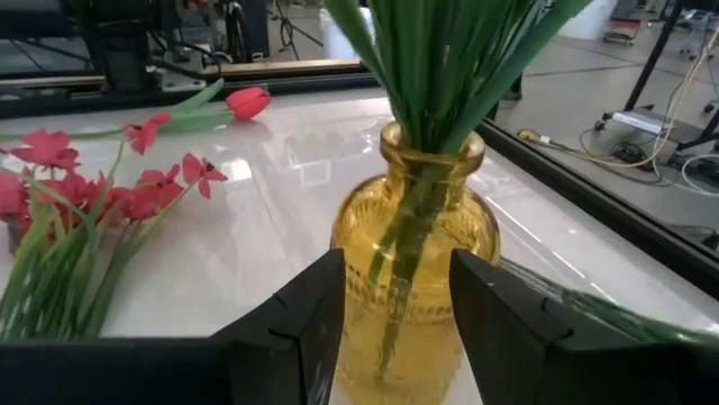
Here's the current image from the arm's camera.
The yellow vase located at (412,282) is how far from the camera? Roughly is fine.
approx. 12 centimeters
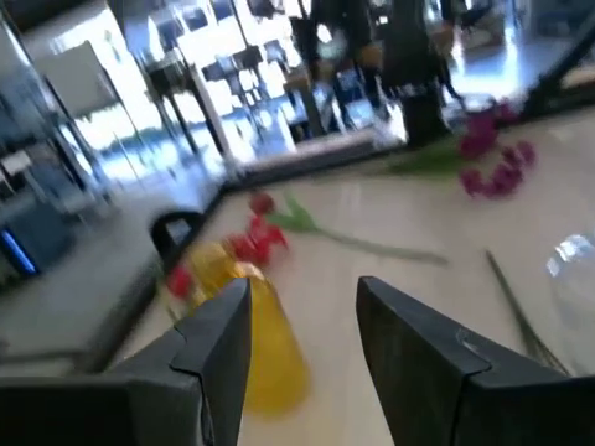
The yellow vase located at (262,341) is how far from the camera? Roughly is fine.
approx. 27 centimeters
